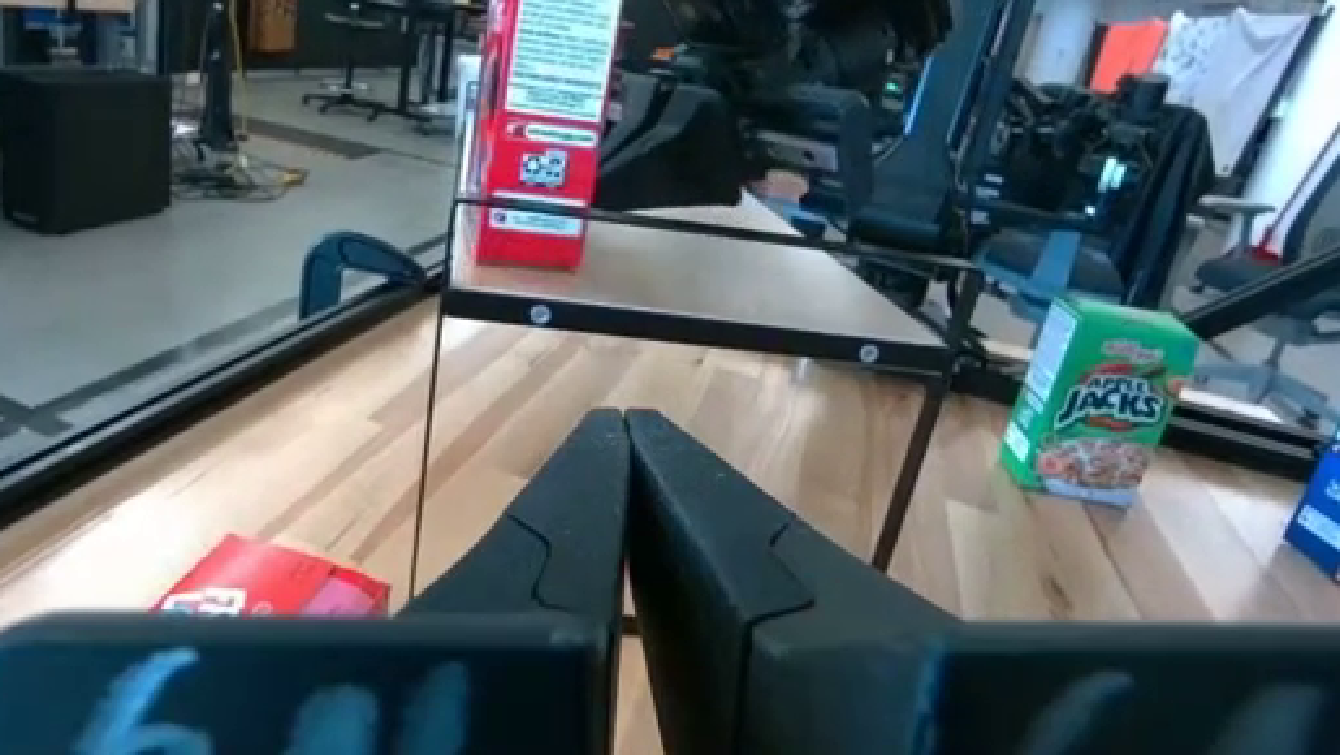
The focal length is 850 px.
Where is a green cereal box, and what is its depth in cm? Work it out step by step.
Location: (1112, 363)
Edge pixels: (1064, 496), (1132, 307)
Size in the image = √((1132 - 1064)² + (496 - 307)²) = 201 px
Actual size ≈ 12.9 cm
Distance from the camera = focal length · actual size / size in the image = 850 · 12.9 / 201 = 54.6 cm
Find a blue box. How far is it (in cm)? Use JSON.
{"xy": [1333, 532], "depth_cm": 50.4}
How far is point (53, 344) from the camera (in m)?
2.46
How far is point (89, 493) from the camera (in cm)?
39.5
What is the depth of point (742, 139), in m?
0.39
